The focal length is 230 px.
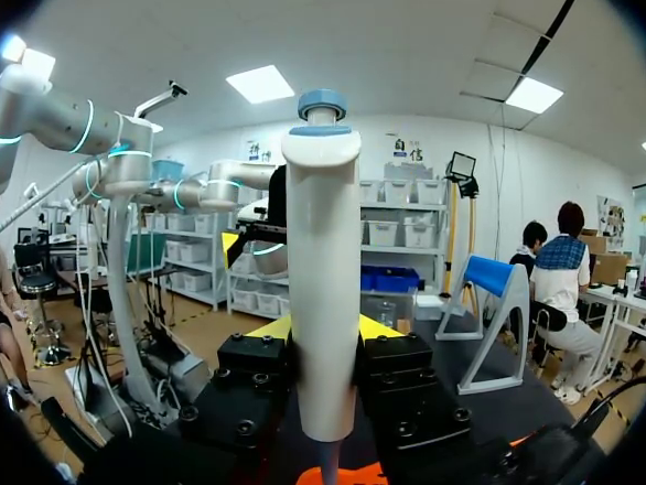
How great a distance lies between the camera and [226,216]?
2865mm

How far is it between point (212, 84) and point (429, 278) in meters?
3.399

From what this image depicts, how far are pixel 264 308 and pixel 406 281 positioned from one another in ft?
5.035

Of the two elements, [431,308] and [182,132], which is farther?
[182,132]

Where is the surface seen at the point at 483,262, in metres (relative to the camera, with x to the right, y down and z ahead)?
(0.396, 0.055, 0.477)

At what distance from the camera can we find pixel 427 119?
2.464 m

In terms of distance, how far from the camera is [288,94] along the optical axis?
223.6 centimetres

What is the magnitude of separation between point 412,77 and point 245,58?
166.2 cm

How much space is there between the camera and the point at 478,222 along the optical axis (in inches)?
92.20

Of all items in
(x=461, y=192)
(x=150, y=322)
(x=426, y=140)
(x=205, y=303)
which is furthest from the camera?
(x=205, y=303)

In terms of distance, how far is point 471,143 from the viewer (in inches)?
91.53

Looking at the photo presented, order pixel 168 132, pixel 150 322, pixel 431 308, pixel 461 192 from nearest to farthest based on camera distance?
1. pixel 431 308
2. pixel 150 322
3. pixel 461 192
4. pixel 168 132

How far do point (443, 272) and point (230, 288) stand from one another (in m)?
2.463

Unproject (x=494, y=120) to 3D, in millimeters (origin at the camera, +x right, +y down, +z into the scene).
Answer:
(2247, -1566, 2114)

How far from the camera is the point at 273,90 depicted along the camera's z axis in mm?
2155

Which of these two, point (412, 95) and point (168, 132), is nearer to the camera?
point (412, 95)

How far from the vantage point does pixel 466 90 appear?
1.730 metres

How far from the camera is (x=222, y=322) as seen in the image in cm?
232.5

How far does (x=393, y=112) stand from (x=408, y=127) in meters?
0.276

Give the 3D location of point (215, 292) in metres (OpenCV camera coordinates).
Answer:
(-1.359, 0.645, 2.685)

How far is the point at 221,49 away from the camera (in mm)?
1402

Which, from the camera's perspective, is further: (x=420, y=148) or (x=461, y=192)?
(x=420, y=148)

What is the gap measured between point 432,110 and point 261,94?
207.6 cm
